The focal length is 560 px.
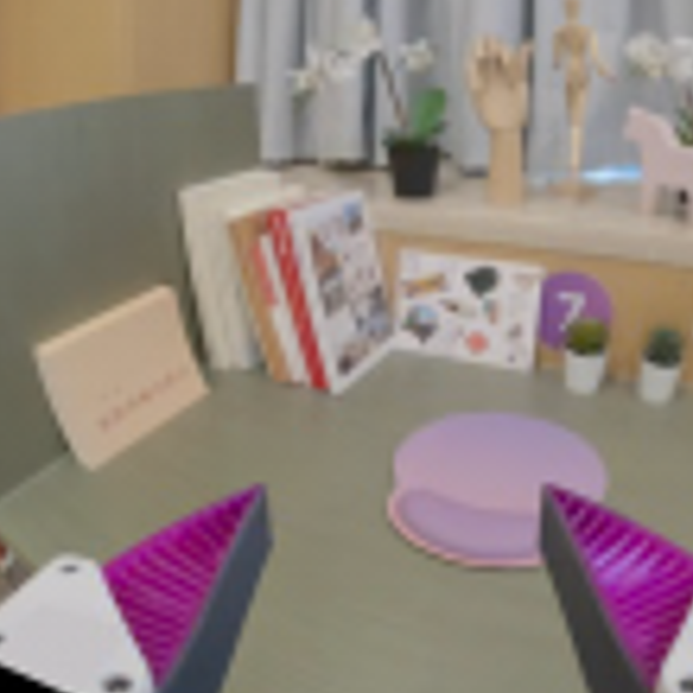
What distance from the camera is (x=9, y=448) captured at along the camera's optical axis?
54.9 centimetres

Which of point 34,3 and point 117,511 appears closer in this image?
point 117,511

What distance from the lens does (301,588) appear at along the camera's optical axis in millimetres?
453

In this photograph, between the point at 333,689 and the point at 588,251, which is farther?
the point at 588,251

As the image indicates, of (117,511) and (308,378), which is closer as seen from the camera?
(117,511)

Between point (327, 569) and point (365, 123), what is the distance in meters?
0.876

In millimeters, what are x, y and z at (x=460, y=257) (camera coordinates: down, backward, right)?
(-123, -762, 160)

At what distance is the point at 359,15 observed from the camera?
0.963 meters

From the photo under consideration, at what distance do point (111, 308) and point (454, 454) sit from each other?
17.61 inches

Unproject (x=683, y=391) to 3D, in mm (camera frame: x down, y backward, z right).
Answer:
(74, -662, 456)

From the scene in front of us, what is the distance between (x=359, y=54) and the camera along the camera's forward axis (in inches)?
28.55

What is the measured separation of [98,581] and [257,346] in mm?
717

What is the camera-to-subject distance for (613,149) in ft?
3.167

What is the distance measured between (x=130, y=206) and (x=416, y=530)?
1.643 feet

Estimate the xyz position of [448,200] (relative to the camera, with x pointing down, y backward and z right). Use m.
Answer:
(-0.221, -0.814, 0.153)

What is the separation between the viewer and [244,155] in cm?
82.3

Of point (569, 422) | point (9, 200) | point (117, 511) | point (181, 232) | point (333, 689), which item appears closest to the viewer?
point (333, 689)

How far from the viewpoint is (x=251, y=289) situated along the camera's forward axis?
731 millimetres

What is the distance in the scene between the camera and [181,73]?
104.3 cm

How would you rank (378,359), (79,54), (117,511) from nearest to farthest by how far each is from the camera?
(117,511) → (378,359) → (79,54)

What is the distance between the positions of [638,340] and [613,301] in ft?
0.218

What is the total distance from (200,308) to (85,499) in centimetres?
33.0

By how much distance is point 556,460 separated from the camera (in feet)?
1.868
